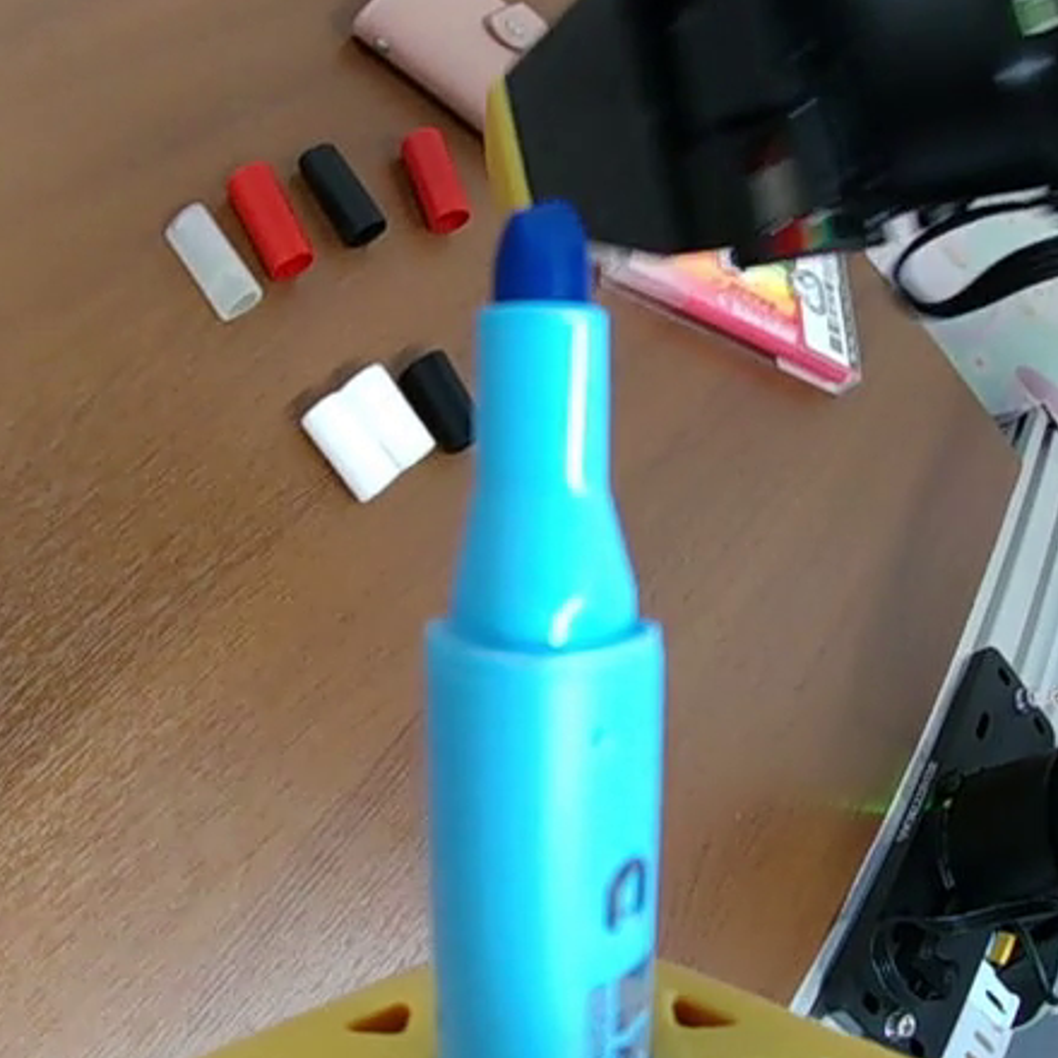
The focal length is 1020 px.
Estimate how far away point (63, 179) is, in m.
0.286
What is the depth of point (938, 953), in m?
0.333
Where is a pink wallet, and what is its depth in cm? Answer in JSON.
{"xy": [436, 25], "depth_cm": 38.4}
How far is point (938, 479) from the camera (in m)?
0.475
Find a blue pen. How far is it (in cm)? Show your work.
Location: (544, 660)
Opposite edges: (429, 697), (662, 697)
Apparent size = 662 - 429 = 233 px
Real size ~ 1.3 cm
Depth = focal length * real size / apparent size = 1020 * 1.3 / 233 = 5.7 cm
